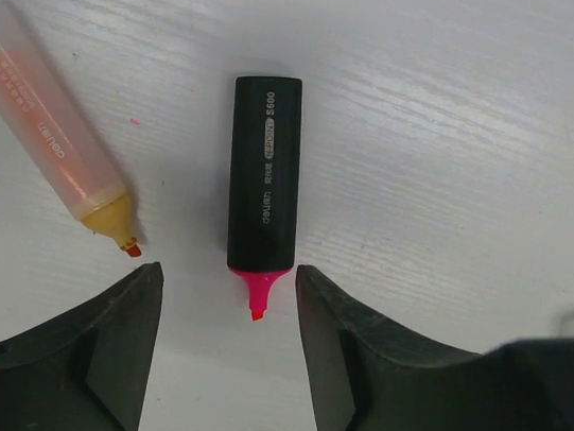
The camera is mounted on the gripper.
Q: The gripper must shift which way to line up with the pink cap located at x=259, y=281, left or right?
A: For the pink cap located at x=259, y=281, it's right.
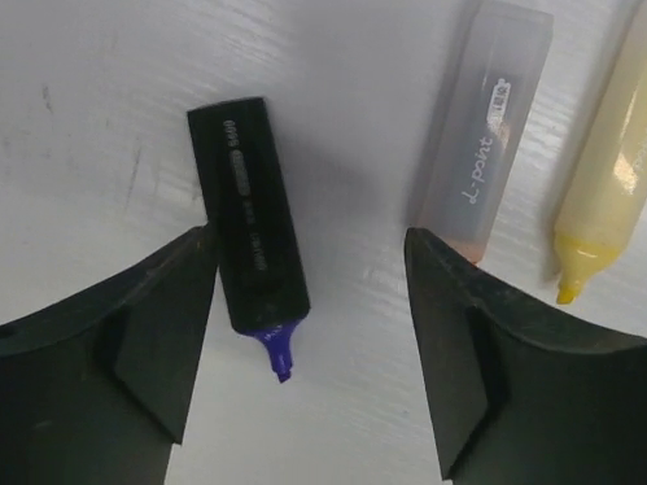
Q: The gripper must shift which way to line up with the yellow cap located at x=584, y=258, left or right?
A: For the yellow cap located at x=584, y=258, it's right.
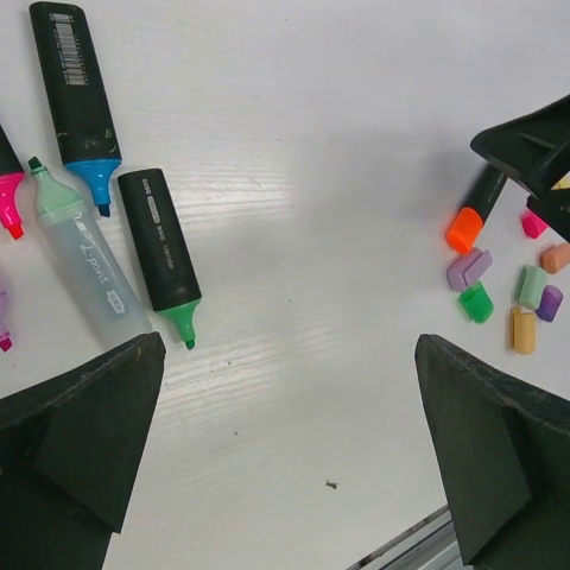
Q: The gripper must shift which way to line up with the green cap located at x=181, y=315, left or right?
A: For the green cap located at x=181, y=315, it's left.
